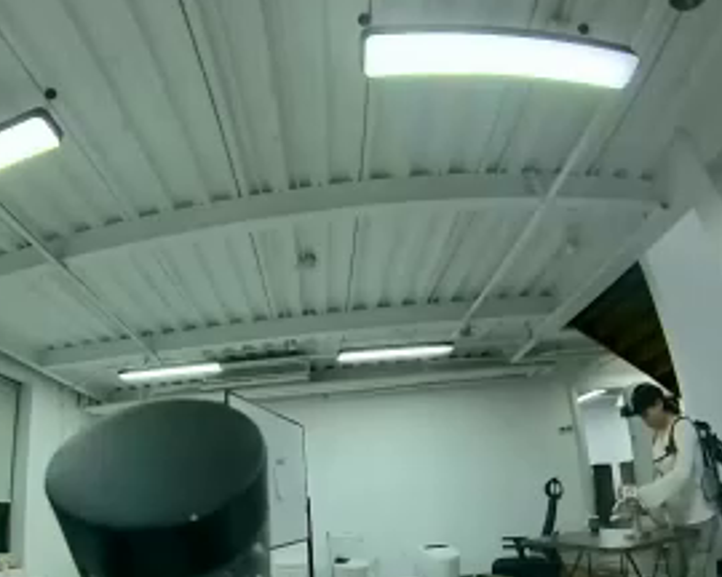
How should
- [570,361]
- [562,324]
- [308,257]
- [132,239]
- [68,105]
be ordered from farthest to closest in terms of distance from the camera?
[570,361]
[562,324]
[308,257]
[132,239]
[68,105]

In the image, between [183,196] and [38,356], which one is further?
[38,356]

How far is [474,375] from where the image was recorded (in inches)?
212.20

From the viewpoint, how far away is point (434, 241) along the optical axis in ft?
11.163

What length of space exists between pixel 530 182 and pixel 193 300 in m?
2.744

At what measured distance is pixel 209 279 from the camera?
3263 millimetres

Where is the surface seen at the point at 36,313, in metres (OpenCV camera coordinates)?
(-2.946, 0.050, 3.019)

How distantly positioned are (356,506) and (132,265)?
380.7 cm

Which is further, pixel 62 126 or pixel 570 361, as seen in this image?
pixel 570 361

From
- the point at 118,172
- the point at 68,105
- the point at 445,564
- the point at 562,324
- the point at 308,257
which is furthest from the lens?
the point at 562,324

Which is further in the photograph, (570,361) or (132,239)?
(570,361)

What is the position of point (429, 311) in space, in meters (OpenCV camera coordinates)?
(0.673, 0.213, 4.244)

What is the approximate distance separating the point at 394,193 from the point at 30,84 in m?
2.024

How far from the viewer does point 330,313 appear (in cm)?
411.9

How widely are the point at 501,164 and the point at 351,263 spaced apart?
52.58 inches

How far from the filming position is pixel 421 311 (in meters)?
4.233

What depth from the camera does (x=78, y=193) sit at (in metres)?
2.144

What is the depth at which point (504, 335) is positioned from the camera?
16.888 feet

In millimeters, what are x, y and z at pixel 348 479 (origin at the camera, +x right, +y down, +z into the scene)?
(-49, 2332, 4761)

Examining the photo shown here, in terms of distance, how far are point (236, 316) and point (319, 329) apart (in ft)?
2.695

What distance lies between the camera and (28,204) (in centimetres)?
204.9

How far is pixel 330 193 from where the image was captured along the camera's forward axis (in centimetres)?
259.7

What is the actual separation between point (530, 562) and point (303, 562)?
2265 mm
